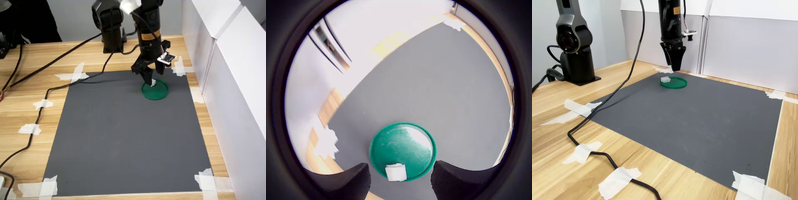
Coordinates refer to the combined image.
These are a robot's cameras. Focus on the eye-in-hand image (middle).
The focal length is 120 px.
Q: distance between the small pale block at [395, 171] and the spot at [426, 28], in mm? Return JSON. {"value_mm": 240}
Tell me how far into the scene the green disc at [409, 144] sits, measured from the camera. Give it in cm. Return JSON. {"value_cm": 13.8}
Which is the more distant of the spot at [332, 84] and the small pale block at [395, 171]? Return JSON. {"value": "spot at [332, 84]"}
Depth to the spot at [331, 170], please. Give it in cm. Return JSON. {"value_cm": 13.1}
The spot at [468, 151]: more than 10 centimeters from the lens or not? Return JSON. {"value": true}
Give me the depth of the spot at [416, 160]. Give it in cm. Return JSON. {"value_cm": 13.4}
